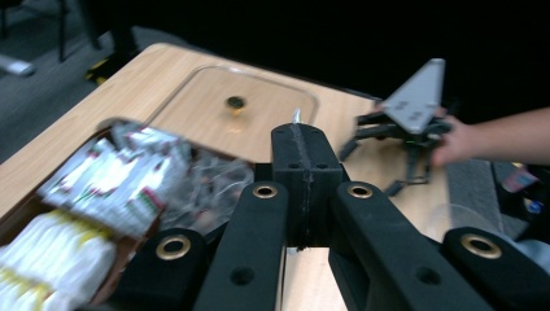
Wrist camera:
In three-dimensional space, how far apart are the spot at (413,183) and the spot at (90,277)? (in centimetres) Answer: 38.8
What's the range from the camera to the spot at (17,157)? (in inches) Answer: 15.2
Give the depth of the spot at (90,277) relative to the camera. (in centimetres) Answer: 28.0
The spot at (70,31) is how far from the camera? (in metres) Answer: 1.782
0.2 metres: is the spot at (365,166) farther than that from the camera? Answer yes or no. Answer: yes
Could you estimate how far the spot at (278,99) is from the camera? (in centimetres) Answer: 52.1
